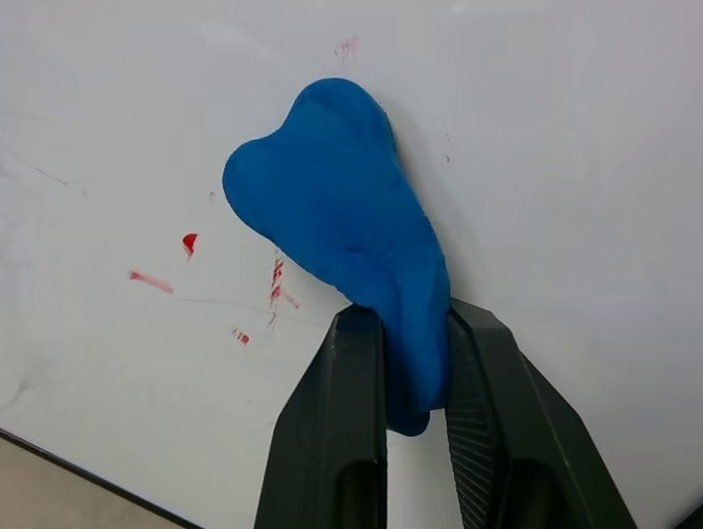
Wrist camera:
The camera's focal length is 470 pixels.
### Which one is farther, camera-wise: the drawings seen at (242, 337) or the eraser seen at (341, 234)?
The drawings.

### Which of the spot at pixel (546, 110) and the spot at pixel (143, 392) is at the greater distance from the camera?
The spot at pixel (143, 392).

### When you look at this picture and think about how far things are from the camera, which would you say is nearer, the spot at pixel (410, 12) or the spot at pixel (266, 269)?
The spot at pixel (410, 12).

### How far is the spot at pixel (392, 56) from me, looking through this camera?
10.7 centimeters.

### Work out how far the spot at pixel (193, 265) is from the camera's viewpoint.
13.5 centimeters.

